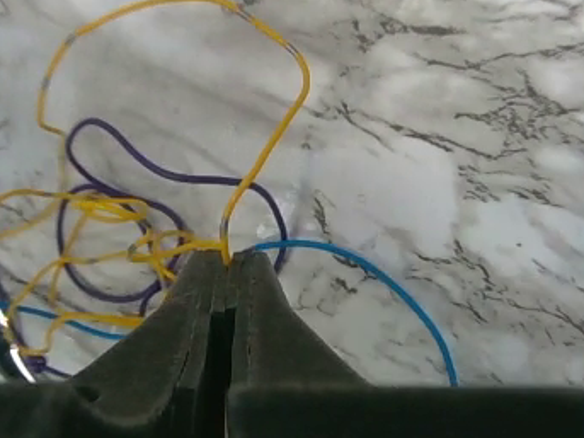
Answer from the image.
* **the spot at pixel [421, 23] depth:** 174 mm
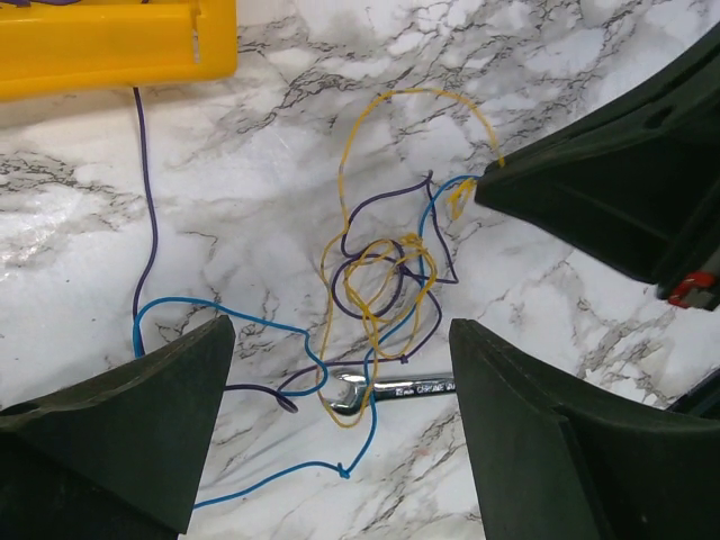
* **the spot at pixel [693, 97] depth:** 126 mm
